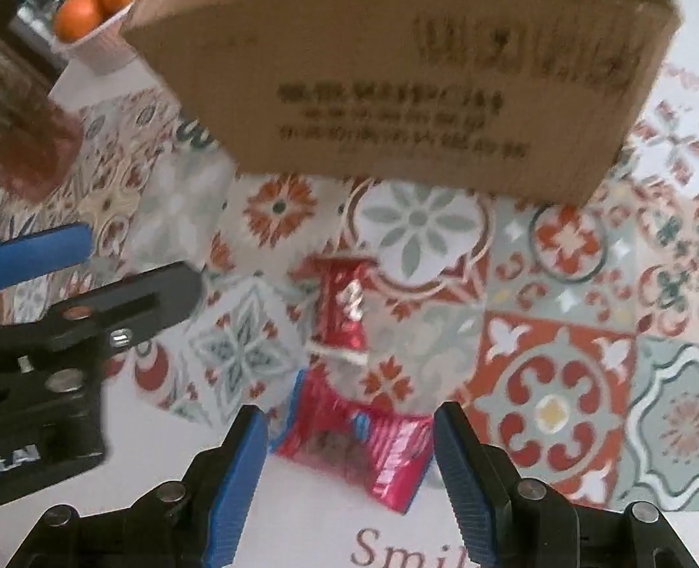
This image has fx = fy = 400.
Q: What depth would a depth sensor at the camera report for the point at (496,16), in mm? Return JSON.
A: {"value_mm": 108}
Q: I need to know: is the point at (230,99) nearer the camera than the point at (602,538) is? Return JSON.
A: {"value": false}
Q: Please tell me the depth of the point at (207,123) as seen from the camera. (in mm) Return JSON.
A: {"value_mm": 217}
Q: Depth-wise, which is further back, the point at (574,2) or the point at (306,292)? Return JSON.
A: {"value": "point at (306,292)"}
Q: What's the range from the camera to the point at (150,375), in mm? Return JSON.
A: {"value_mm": 256}
Q: Between the point at (496,16) and the point at (602,538), how far is it, in mm? Return JSON.
A: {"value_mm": 151}
